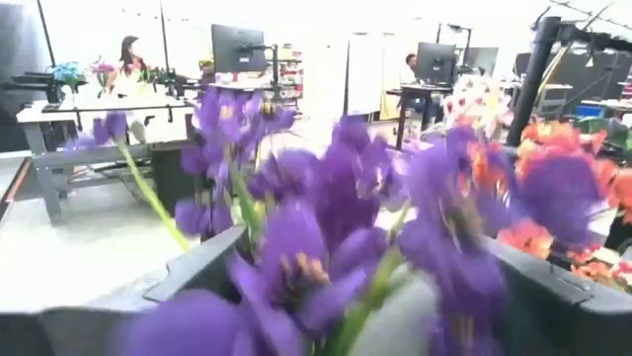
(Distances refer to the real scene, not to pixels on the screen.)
the point at (40, 17) to the point at (50, 41) straight line: 0.17m
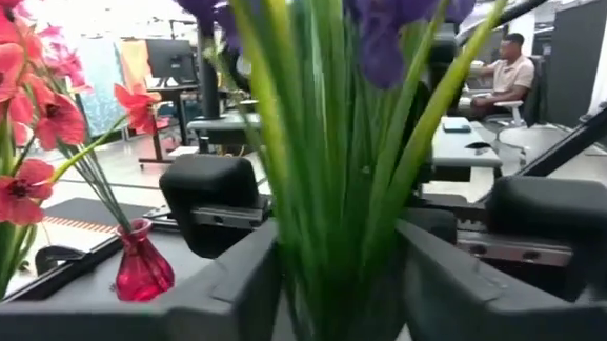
the point at (177, 97) to the point at (310, 103) straight line: 4.50m
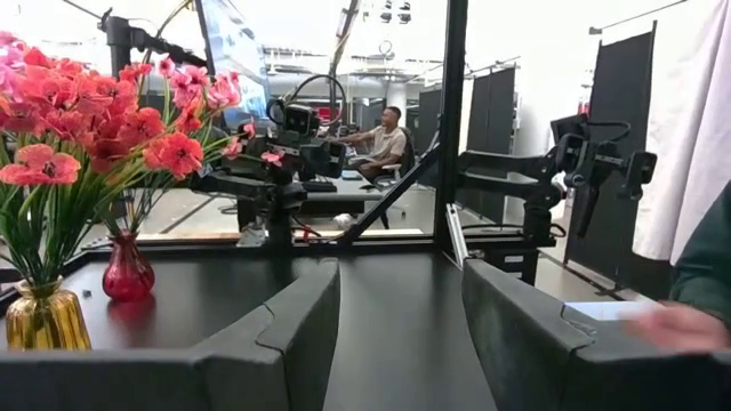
the point at (411, 21) to the point at (367, 376) straight line: 5.44m
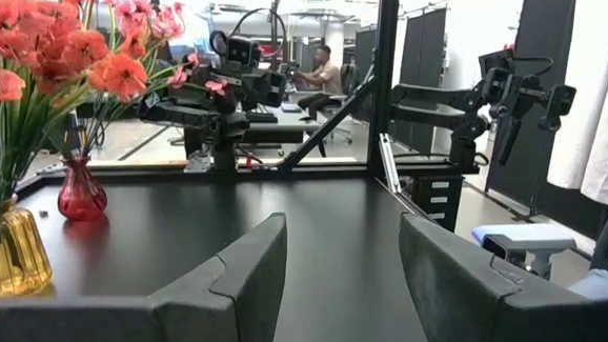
the point at (143, 12) to the point at (128, 179) straight line: 0.38m
